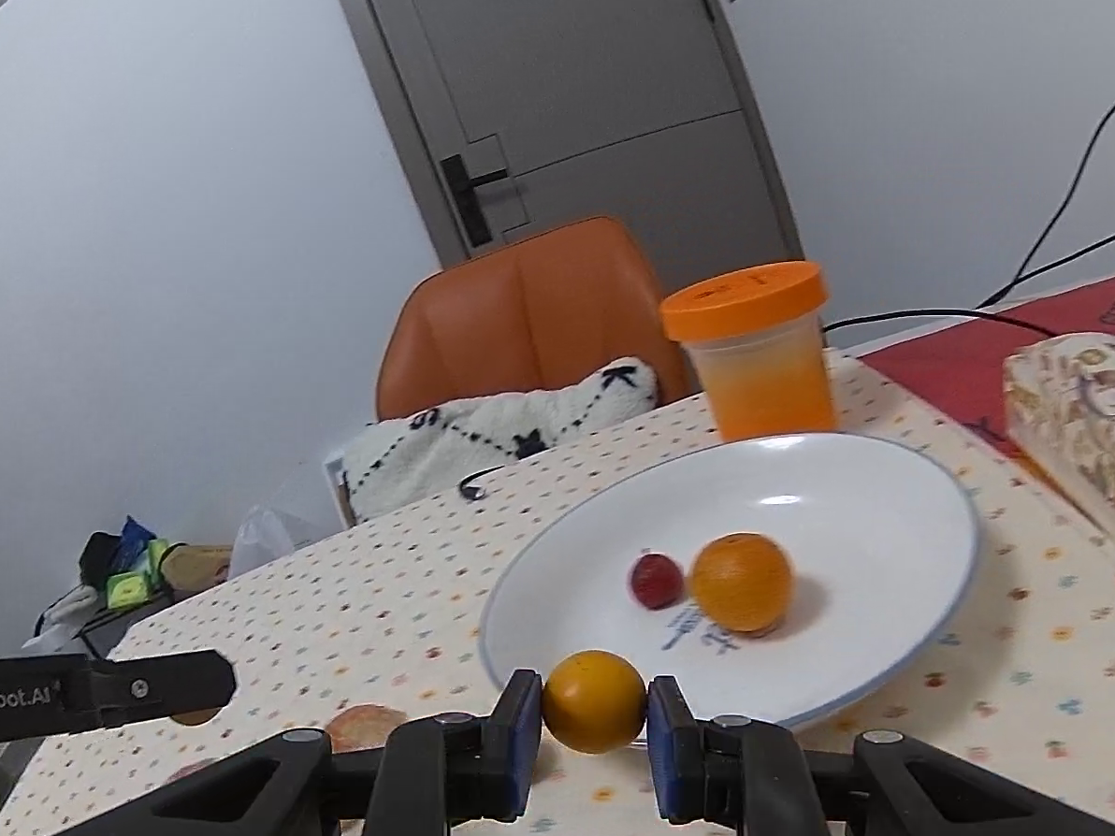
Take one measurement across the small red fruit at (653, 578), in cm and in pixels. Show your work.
Real size: about 2.5 cm
Edge pixels: (637, 562), (676, 601)
Apparent size = sqrt((676 - 637)^2 + (601 - 562)^2) = 55 px
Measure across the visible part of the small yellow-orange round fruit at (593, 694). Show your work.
Real size: about 2.0 cm
Edge pixels: (593, 650), (593, 753)
Apparent size = 753 - 650 = 103 px
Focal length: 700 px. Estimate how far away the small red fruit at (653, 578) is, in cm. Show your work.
Depth = focal length * real size / apparent size = 700 * 2.5 / 55 = 31.8 cm
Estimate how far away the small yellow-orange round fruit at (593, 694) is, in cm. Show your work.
Depth = focal length * real size / apparent size = 700 * 2.0 / 103 = 13.6 cm
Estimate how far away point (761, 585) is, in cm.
25.7
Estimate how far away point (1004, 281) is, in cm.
91.8
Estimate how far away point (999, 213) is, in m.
0.85
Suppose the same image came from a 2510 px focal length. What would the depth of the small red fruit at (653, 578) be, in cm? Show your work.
Depth = focal length * real size / apparent size = 2510 * 2.5 / 55 = 114.1 cm
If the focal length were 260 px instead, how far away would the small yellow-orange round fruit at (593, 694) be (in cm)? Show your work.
Depth = focal length * real size / apparent size = 260 * 2.0 / 103 = 5.0 cm
